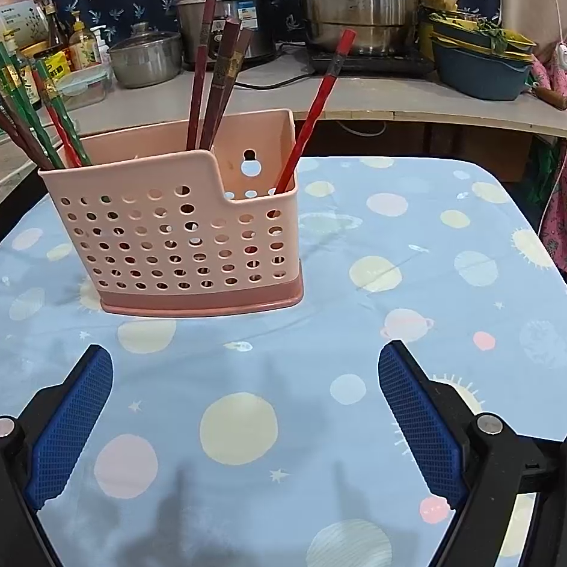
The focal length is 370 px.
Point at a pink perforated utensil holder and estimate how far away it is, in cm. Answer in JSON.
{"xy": [172, 229], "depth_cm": 25.6}
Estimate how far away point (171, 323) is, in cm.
30.1
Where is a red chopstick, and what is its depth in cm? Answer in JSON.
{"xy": [346, 39], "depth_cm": 22.5}
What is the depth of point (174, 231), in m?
0.258
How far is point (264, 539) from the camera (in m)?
0.169
